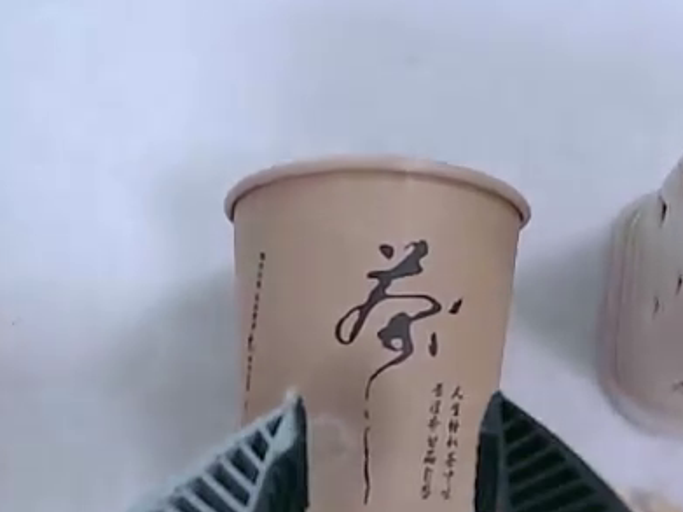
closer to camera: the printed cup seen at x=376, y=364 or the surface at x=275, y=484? surface at x=275, y=484
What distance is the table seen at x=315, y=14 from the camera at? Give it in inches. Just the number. 10.5
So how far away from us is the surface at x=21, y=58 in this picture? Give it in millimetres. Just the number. 265
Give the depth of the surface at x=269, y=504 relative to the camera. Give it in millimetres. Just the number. 108
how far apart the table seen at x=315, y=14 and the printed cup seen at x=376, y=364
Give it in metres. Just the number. 0.152
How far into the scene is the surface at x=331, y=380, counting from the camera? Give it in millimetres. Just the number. 155
